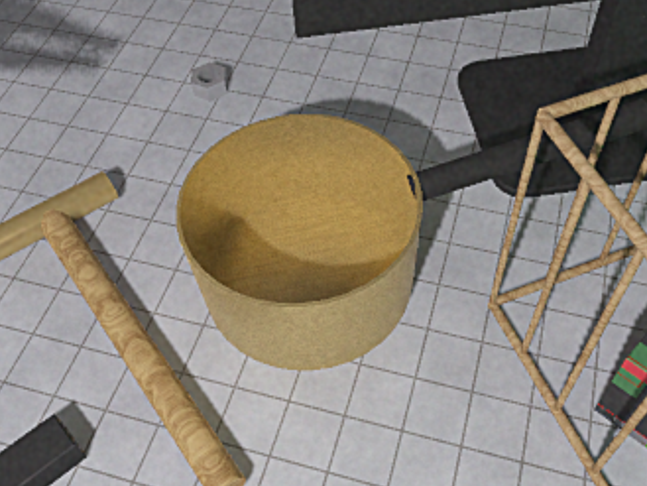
* **distance the pot located at (327,229) to the spot at pixel (284,225):** 3.6 cm
* **the hammer located at (120,323) distance to camera:** 53.0 cm
* **the pot located at (327,229) depth from viewpoint:** 59.7 cm
* **3D distance between the block located at (16,475) and the hammer located at (120,323):** 12.0 cm
* **the block located at (16,475) distance from lens:** 46.8 cm
* **3D dist the spot at pixel (313,128) to the spot at pixel (229,235):** 11.6 cm
* **straight-line distance the spot at pixel (26,239) to the spot at pixel (295,182):** 22.3 cm
* **depth reading for the spot at pixel (229,235):** 59.9 cm
